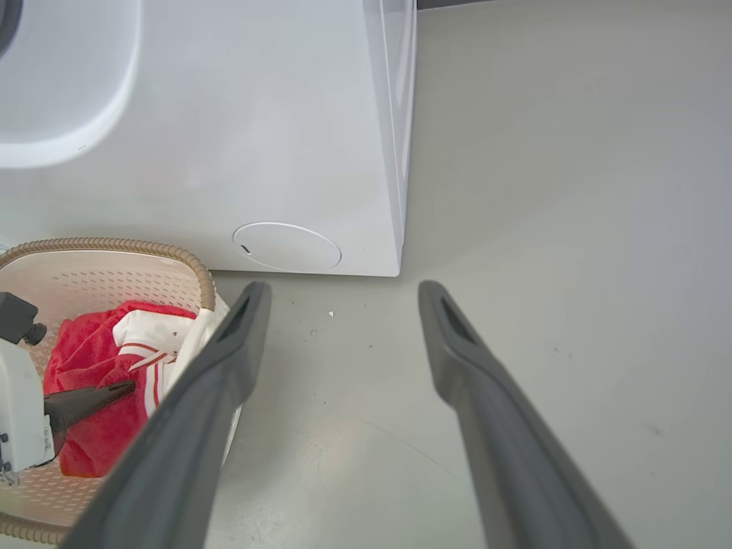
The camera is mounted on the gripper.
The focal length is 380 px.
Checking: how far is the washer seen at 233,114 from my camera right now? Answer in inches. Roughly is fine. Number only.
9

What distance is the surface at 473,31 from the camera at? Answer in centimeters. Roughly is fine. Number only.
66

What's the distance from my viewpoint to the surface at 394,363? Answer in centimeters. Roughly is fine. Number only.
42

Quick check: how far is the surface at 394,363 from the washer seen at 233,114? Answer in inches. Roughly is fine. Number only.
12

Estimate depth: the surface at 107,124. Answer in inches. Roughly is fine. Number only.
10

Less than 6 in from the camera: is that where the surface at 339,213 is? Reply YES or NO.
NO

